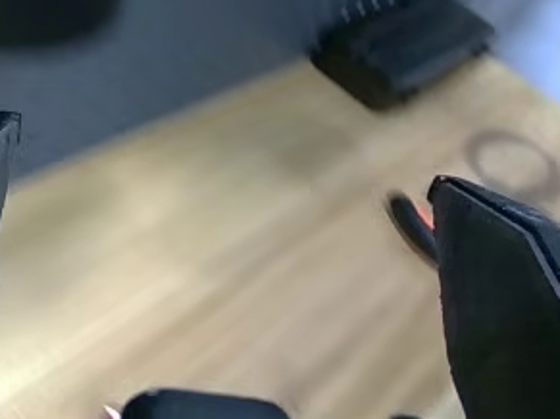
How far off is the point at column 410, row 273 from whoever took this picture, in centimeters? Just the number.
49.5
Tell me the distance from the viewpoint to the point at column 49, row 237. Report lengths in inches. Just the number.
16.5
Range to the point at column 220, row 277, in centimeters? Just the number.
44.0
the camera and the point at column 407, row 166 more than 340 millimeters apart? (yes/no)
yes
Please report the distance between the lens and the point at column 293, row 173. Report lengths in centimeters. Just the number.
52.4
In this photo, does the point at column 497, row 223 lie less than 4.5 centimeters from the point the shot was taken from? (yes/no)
no
